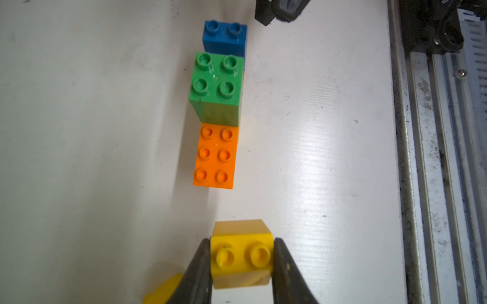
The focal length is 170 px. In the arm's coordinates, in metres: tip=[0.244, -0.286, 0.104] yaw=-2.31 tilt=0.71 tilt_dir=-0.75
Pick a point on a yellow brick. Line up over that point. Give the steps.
Yellow brick: pixel (242, 240)
Where the gripper would land: (243, 247)
Offset right in the picture ≈ 0.000 m
Offset up in the picture ≈ 0.006 m
Picture right, in the arm's axes = (cos(yaw), sin(yaw)) = (cos(-2.31), sin(-2.31)) = (-0.674, -0.739)
Picture up, in the arm's axes = (-sin(yaw), cos(yaw)) = (0.739, -0.674)
Move = offset right * picture right + offset up * picture up = 0.000 * (-0.674, -0.739) + 0.006 * (0.739, -0.674) = (0.004, -0.004) m
Target = tip + move = (0.244, -0.286) + (0.004, -0.004) = (0.248, -0.290) m
Distance to move = sqrt(0.004^2 + (-0.004)^2) = 0.006 m
Lined up already (within 0.02 m)? 0.006 < 0.02, so yes
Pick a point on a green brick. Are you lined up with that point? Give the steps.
Green brick: pixel (217, 80)
Where the gripper would land: (243, 247)
Offset right in the picture ≈ -0.015 m
Offset up in the picture ≈ 0.089 m
Picture right, in the arm's axes = (cos(yaw), sin(yaw)) = (cos(-2.31), sin(-2.31)) = (-0.674, -0.739)
Picture up, in the arm's axes = (-sin(yaw), cos(yaw)) = (0.739, -0.674)
Move = offset right * picture right + offset up * picture up = -0.015 * (-0.674, -0.739) + 0.089 * (0.739, -0.674) = (0.076, -0.049) m
Target = tip + move = (0.244, -0.286) + (0.076, -0.049) = (0.320, -0.335) m
Distance to move = sqrt(0.076^2 + (-0.049)^2) = 0.090 m
Lined up (within 0.02 m)? 0.090 >= 0.02, so no
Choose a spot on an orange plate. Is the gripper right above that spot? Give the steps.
Orange plate: pixel (219, 137)
Where the gripper would land: (243, 247)
Offset right in the picture ≈ -0.019 m
Offset up in the picture ≈ 0.068 m
Picture right, in the arm's axes = (cos(yaw), sin(yaw)) = (cos(-2.31), sin(-2.31)) = (-0.674, -0.739)
Picture up, in the arm's axes = (-sin(yaw), cos(yaw)) = (0.739, -0.674)
Move = offset right * picture right + offset up * picture up = -0.019 * (-0.674, -0.739) + 0.068 * (0.739, -0.674) = (0.063, -0.032) m
Target = tip + move = (0.244, -0.286) + (0.063, -0.032) = (0.307, -0.318) m
Distance to move = sqrt(0.063^2 + (-0.032)^2) = 0.071 m
Lined up (within 0.02 m)? 0.071 >= 0.02, so no
